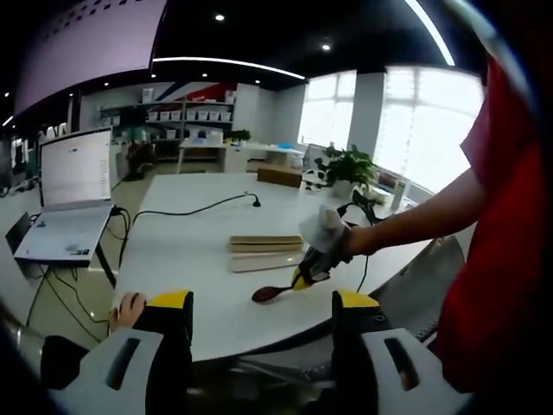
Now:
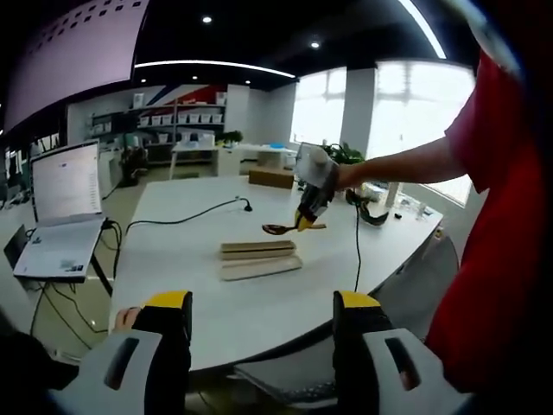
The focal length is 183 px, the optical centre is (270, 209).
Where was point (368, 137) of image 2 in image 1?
[376, 141]
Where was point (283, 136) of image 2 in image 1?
[291, 136]
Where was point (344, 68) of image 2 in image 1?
[354, 72]
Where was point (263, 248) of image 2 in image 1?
[272, 242]
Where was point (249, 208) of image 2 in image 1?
[257, 204]
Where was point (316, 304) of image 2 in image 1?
[325, 298]
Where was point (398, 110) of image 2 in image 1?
[407, 115]
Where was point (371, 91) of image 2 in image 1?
[380, 95]
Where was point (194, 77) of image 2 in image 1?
[204, 74]
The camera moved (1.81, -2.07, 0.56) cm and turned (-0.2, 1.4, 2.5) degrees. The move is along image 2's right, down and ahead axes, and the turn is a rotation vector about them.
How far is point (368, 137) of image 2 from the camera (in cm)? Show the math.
In image 1: (376, 141)
Lens distortion: too large to triangulate
Estimated depth: about 252.7 cm
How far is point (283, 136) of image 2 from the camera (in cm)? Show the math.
In image 1: (291, 136)
Lens distortion: small
Without the rotation = (291, 136) rotated by (0.2, -1.4, -2.5) degrees = (283, 135)
Disparity in y = 135 - 136 = -1 px, too small to triangulate
Estimated depth: about 500.2 cm
